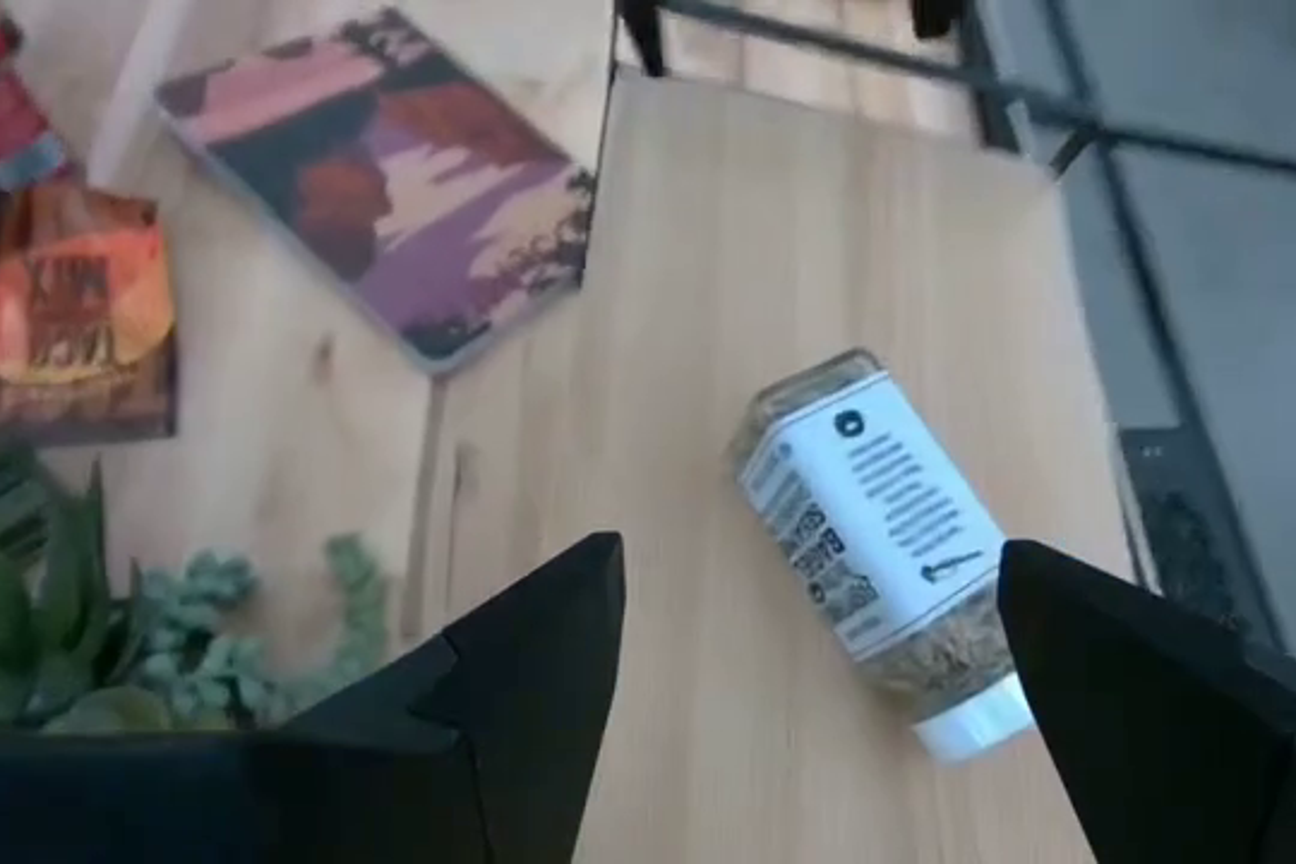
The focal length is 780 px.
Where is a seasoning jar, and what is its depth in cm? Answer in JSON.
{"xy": [860, 493], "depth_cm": 20.5}
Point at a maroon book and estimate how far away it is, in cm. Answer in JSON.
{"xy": [385, 154], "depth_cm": 42.9}
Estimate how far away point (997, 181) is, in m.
0.334
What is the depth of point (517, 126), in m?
0.462
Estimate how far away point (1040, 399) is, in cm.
28.7
